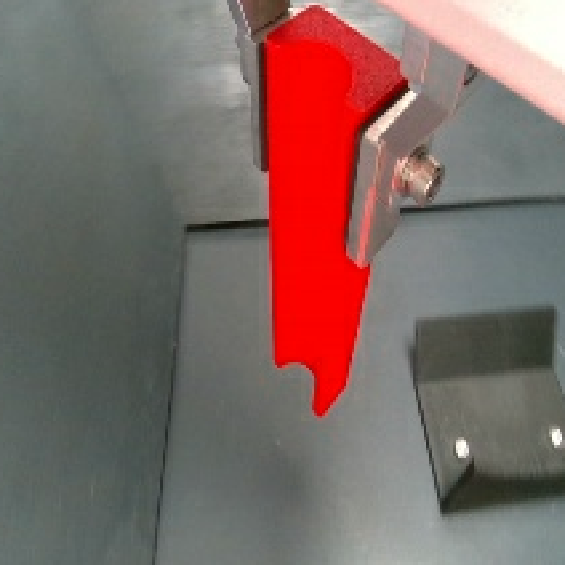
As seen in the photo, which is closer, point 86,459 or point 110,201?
point 86,459

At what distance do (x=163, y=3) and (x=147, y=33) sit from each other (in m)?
0.026

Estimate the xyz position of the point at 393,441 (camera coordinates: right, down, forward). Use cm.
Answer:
(8.8, 9.4, 32.9)

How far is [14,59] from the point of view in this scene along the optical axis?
0.336m

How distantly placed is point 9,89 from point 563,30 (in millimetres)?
376

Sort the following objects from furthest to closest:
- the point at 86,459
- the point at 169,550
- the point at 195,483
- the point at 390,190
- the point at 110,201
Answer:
the point at 110,201 > the point at 195,483 > the point at 169,550 > the point at 86,459 > the point at 390,190

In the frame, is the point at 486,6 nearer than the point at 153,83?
Yes

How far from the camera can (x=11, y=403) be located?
10.05 inches

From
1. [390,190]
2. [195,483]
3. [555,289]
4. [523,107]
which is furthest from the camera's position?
[523,107]

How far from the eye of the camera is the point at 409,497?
31.0cm

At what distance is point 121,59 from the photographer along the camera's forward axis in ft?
1.343

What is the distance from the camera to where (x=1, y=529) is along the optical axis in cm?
23.2

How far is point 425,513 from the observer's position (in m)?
0.304

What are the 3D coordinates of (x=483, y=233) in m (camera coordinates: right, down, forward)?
(0.208, -0.038, 0.423)

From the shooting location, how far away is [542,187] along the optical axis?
0.429 metres

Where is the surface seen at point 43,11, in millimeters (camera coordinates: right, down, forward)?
(-216, -184, 378)

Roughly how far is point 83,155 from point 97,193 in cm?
2.8

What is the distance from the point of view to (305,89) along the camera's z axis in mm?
134

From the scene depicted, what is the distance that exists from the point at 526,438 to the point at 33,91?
17.50 inches

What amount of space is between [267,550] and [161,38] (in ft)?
1.171

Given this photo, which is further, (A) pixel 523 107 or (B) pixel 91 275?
(A) pixel 523 107

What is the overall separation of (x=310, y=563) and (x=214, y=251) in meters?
0.232

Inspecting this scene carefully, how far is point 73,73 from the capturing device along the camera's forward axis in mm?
379
